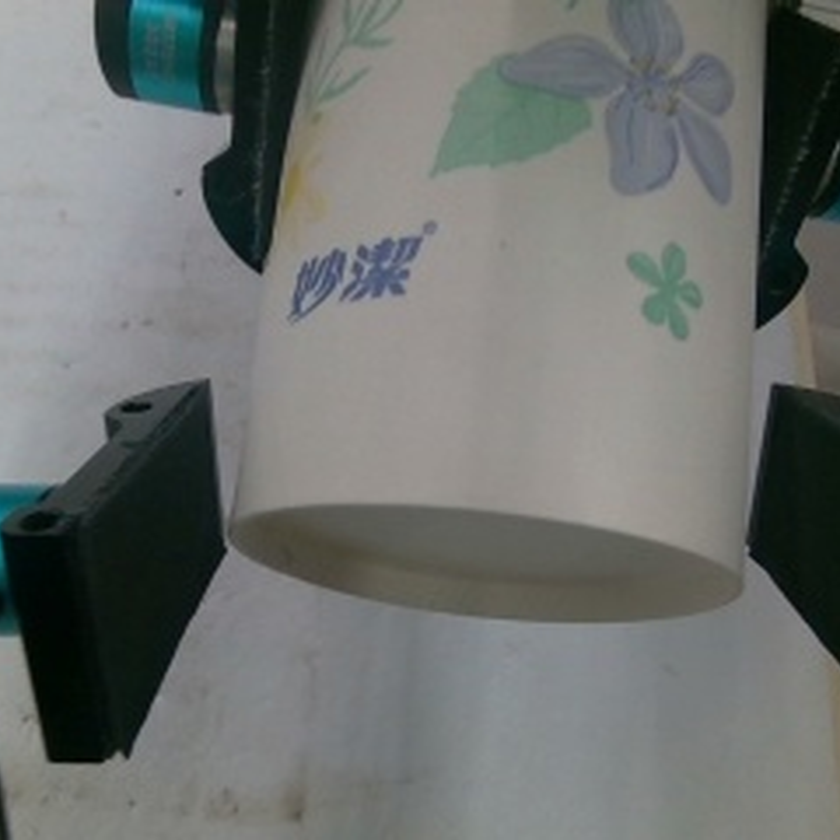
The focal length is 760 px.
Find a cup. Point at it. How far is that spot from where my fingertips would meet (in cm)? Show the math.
Where the fingertips would meet: pixel (485, 469), depth ≈ 11.4 cm
Cup: pixel (502, 351), depth ≈ 6.5 cm
Ahead = object depth − fingertip depth = 6.5 − 11.4 = -4.9 cm
Right of the fingertips ≈ -0.3 cm
Down from the fingertips ≈ -1.3 cm
Distance = √(ahead² + right² + down²) = √((-4.9)² + (-0.3)² + (-1.3)²) = 5.1 cm
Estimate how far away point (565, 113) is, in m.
0.070
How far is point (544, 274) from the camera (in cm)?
6.7
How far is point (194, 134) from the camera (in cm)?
24.6
